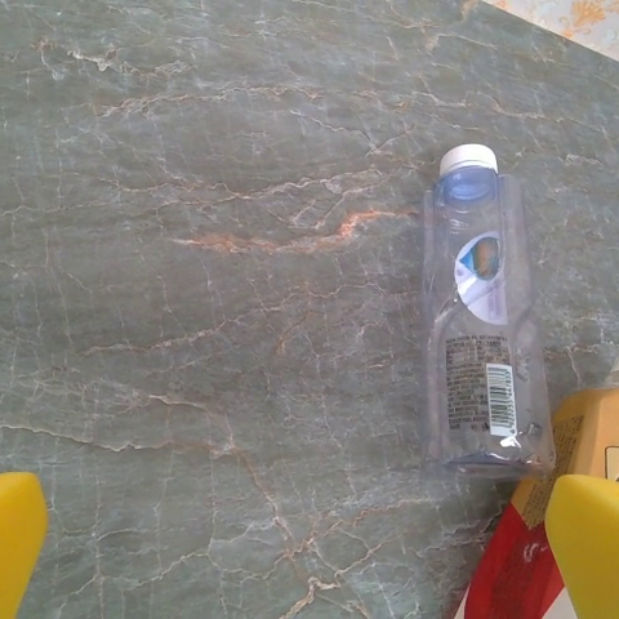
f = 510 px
Vector, fingertips to the plastic bottle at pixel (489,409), camera axes x right, y up, z backward, centimeters. -> (8.1, -0.6, -11.4)
